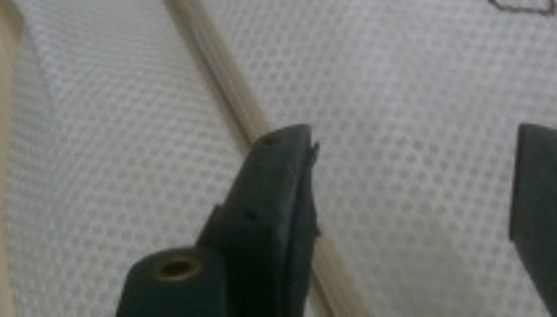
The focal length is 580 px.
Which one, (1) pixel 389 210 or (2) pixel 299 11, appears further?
(2) pixel 299 11

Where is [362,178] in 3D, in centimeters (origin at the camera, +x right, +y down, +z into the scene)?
(2.6, 0.6, 17.5)

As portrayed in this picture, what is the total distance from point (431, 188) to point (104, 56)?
0.428 ft

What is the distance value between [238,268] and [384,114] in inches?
4.70

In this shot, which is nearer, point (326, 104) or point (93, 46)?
point (326, 104)

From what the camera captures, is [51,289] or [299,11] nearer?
[51,289]

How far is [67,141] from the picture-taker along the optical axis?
20.5 cm

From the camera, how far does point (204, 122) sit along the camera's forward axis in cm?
19.7

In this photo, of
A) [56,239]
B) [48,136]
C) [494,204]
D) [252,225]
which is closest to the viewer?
[252,225]

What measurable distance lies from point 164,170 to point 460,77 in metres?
0.101

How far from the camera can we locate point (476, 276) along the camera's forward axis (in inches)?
6.12

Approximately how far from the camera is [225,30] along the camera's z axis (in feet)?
0.702

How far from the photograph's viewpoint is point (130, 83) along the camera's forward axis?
0.213 metres

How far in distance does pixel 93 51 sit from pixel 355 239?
0.407 ft

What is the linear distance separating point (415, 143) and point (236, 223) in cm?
11.2

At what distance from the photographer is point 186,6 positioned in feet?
0.739

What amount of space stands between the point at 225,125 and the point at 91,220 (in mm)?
50

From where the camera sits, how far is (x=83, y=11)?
0.773 ft

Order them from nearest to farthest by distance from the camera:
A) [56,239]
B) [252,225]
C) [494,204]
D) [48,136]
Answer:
[252,225] < [494,204] < [56,239] < [48,136]

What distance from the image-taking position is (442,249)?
6.34 inches

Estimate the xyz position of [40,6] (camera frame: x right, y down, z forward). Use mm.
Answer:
(-94, -61, 241)

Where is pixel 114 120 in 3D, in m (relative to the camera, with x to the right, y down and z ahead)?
(-0.055, -0.013, 0.205)

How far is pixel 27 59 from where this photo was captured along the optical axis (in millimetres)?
231
